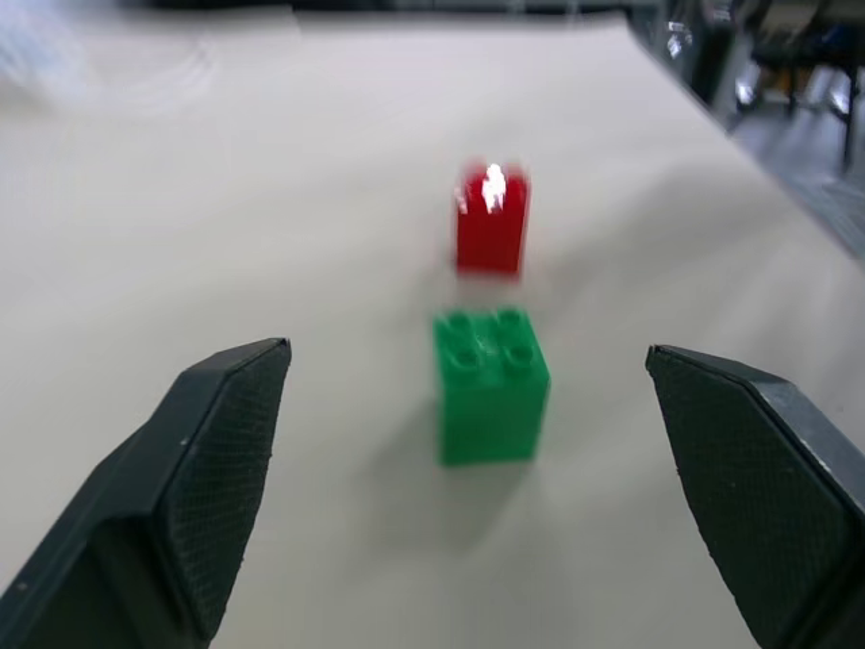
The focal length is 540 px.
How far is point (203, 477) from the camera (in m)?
0.065
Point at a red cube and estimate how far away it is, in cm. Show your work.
Location: (493, 192)
Edges: (455, 216), (525, 222)
Span in pixels = √((525 − 455)² + (222 − 216)²) = 70 px
True span ≈ 3.1 cm
Distance from the camera = focal length × true span / span in pixels = 540 × 3.1 / 70 = 23.9 cm
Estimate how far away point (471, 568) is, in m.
0.146
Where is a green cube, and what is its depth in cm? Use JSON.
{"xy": [493, 375], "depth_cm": 15.5}
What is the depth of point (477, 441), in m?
0.167
